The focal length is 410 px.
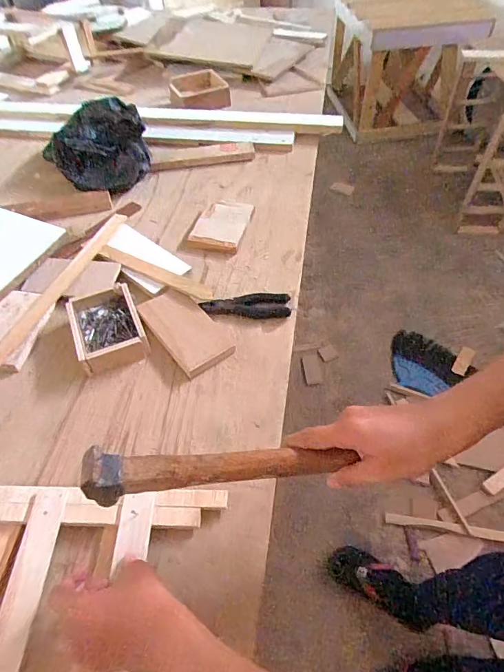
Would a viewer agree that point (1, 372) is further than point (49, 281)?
No

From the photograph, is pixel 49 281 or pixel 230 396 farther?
pixel 49 281

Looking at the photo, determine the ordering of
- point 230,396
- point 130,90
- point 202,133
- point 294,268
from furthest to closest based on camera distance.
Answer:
1. point 130,90
2. point 202,133
3. point 294,268
4. point 230,396

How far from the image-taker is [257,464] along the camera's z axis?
367 millimetres

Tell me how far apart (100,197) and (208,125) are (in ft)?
1.173

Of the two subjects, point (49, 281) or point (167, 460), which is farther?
point (49, 281)

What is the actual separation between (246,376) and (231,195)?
486 millimetres

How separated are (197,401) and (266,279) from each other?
0.841ft

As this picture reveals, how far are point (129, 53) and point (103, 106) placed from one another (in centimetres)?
54.7

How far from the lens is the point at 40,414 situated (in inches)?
22.30

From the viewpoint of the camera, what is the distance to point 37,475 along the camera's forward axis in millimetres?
511

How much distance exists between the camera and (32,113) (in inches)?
43.73

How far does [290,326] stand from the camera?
25.64 inches

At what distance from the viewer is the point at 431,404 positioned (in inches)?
15.01

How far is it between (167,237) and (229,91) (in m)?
0.607

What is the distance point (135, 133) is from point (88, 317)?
509 millimetres

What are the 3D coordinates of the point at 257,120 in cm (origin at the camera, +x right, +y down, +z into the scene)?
(1.5, -54.2, 104.1)

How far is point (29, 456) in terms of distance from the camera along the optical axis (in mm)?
528

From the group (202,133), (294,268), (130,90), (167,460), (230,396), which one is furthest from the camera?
(130,90)

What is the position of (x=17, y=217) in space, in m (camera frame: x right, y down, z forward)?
(-0.441, -0.223, 0.777)

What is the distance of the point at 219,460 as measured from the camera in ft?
1.192

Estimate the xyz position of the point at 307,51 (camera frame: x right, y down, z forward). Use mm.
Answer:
(199, -1019, 1481)

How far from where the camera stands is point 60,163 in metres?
0.918
